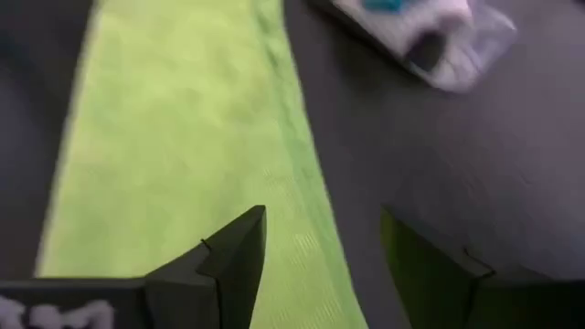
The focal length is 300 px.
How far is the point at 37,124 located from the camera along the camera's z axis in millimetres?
196

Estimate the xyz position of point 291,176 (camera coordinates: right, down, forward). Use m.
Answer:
(-0.002, 0.007, 0.192)

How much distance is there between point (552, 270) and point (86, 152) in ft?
0.970

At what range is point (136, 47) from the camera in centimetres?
24.3

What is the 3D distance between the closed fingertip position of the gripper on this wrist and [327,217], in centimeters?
7.3

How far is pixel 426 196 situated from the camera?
19.5 cm

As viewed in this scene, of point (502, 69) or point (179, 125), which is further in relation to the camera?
point (502, 69)

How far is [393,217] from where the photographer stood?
3.66 inches

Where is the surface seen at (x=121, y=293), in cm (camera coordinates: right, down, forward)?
(-2.1, 1.5, 3.5)

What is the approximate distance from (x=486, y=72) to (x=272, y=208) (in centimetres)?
23.6

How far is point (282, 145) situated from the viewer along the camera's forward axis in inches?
8.03

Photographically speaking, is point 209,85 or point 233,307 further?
point 209,85

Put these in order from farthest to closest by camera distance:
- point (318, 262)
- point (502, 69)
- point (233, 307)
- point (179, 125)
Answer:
point (502, 69), point (179, 125), point (318, 262), point (233, 307)

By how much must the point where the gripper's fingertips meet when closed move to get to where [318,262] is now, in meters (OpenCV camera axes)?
(0.003, 0.036, 0.056)

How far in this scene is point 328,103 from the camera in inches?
9.09

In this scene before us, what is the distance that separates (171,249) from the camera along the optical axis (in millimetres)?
161

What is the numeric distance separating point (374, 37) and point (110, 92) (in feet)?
0.711

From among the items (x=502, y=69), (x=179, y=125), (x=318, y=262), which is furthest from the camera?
(x=502, y=69)

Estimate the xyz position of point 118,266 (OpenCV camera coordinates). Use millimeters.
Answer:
(-93, 53, 155)

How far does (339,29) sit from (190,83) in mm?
151

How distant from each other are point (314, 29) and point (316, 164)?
0.152 m

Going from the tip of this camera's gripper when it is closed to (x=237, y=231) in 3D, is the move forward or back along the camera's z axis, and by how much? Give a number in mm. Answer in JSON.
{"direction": "back", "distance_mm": 28}

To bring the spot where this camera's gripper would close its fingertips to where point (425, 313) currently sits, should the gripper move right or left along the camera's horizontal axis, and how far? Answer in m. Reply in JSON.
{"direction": "right", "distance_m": 0.023}

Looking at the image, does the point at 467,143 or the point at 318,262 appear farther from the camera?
the point at 467,143

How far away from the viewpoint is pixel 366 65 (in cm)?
26.0

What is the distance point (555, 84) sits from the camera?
0.886 ft

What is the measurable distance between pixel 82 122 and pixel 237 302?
0.195 m
